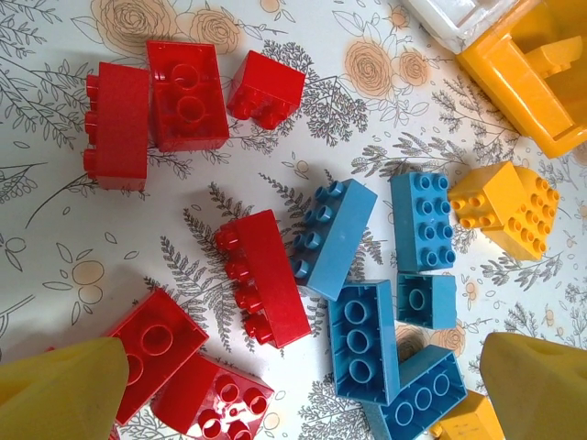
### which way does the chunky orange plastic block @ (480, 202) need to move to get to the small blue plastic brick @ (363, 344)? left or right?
Left.

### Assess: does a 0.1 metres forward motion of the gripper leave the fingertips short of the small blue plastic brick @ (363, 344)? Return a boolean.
False

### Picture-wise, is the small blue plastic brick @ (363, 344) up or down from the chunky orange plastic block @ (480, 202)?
Down.

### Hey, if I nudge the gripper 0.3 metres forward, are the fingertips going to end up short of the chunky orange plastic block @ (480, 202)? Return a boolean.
False

